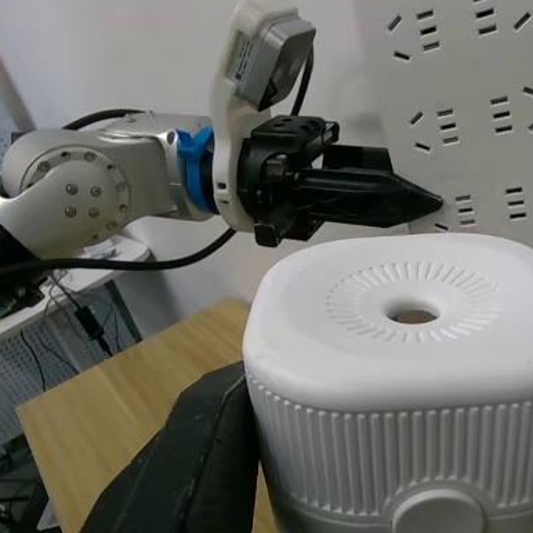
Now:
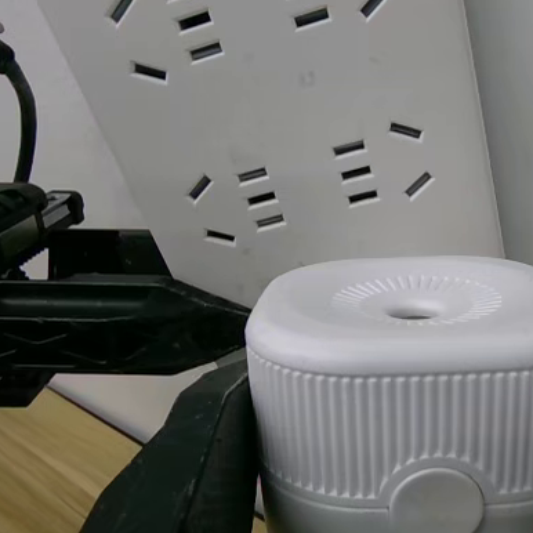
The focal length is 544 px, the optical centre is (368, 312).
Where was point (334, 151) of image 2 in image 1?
[492, 103]
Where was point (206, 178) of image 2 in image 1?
[420, 114]
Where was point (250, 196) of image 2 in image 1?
[442, 127]
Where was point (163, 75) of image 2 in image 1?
[408, 57]
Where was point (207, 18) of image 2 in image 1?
[435, 29]
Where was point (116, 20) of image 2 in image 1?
[390, 29]
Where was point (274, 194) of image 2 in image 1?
[455, 126]
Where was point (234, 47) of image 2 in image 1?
[445, 44]
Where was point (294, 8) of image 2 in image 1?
[480, 24]
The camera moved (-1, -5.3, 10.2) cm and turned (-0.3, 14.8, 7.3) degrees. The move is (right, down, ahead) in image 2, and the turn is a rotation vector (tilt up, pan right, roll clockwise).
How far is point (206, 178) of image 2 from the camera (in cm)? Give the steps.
Match in image 1: (420, 114)
Lens distortion: small
With the camera's turn undone = (420, 114) rotated by (0.3, -14.8, -7.3) degrees = (252, 112)
Shift in y = 112 − 178 = -66 px
Pixels from centre = 112 − 312 = -200 px
Depth = (focal length × move down − pixels from centre × move ahead) ÷ shift = (544 × (-5.3) − (-200) × 10.2) ÷ (-66) = (-2883.2 − (-2040)) ÷ (-66) = -843.2 ÷ (-66) = 12.8 cm
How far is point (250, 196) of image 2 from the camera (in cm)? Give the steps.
Match in image 1: (442, 127)
Lens distortion: small
With the camera's turn undone = (442, 127) rotated by (0.3, -14.8, -7.3) degrees = (277, 124)
Shift in y = 124 − 196 = -72 px
Pixels from centre = 124 − 312 = -188 px
Depth = (focal length × move down − pixels from centre × move ahead) ÷ shift = (544 × (-5.3) − (-188) × 10.2) ÷ (-72) = (-2883.2 − (-1917.6)) ÷ (-72) = -965.6 ÷ (-72) = 13.4 cm
